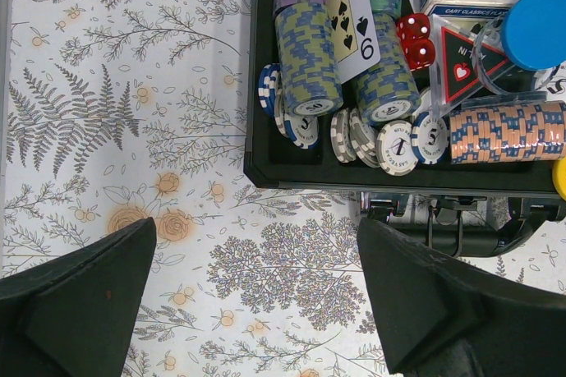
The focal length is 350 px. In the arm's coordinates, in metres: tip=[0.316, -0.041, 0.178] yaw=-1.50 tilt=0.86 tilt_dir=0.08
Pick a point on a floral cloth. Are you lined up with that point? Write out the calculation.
Floral cloth: at (127, 85)
Going straight down, the gripper lands at: (263, 202)
Error right in the image ≈ -0.122 m
Error up in the image ≈ 0.104 m
Image right, in the arm's axes = (cos(yaw), sin(yaw)) = (cos(-1.50), sin(-1.50)) = (0.071, -0.997)
Image up, in the arm's axes = (-sin(yaw), cos(yaw)) = (0.997, 0.071)
Move = error right * image right + error up * image up = -0.122 * (0.071, -0.997) + 0.104 * (0.997, 0.071) = (0.095, 0.129) m
New position = tip + move = (0.316, -0.041) + (0.095, 0.129) = (0.411, 0.088) m
Length of the move = sqrt(0.095^2 + 0.129^2) = 0.160 m
Lined up (within 0.02 m)? 0.160 >= 0.02, so no
